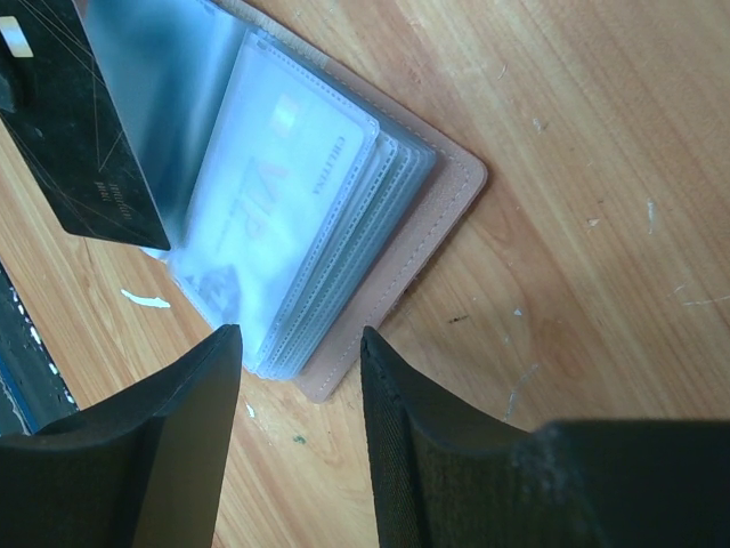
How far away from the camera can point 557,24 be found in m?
0.118

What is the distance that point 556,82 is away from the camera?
0.398 feet

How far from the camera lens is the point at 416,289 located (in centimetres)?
15.3

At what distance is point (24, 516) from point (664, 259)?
0.131 meters

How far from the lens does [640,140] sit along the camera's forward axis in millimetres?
117

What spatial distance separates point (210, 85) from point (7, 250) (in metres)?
0.202

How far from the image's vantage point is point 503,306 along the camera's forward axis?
142mm

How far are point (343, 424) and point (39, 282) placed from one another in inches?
7.83

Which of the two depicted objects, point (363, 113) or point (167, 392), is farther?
point (363, 113)

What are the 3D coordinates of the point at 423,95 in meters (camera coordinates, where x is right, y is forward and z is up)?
(0.016, 0.136, 0.049)

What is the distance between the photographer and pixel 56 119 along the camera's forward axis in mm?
147

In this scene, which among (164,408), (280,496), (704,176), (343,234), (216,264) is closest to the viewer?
(164,408)

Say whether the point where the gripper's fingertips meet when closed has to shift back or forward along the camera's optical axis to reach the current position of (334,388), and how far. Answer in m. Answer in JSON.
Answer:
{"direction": "forward", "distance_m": 0.030}

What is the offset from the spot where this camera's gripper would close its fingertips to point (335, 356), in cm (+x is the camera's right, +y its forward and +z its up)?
(1.0, 2.5, -1.0)

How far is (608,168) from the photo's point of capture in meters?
0.122

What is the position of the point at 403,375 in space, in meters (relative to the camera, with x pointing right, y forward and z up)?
(0.007, 0.102, -0.021)

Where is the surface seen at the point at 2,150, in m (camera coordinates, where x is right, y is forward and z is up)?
(-0.193, 0.242, 0.066)

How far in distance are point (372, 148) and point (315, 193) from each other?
2.2 cm

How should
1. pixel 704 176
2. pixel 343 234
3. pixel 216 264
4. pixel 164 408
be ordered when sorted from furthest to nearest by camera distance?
pixel 216 264 > pixel 343 234 > pixel 704 176 > pixel 164 408

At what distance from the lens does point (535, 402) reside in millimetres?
146

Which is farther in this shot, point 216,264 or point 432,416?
point 216,264

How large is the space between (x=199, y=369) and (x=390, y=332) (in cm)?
7.4

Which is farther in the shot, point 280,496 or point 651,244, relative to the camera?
point 280,496

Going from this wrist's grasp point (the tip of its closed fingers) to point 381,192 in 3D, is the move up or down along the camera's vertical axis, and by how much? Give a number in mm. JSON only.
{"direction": "up", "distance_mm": 40}

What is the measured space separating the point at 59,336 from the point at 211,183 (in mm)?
173

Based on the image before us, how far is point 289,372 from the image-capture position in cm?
17.1

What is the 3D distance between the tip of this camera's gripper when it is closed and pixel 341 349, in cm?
2.7
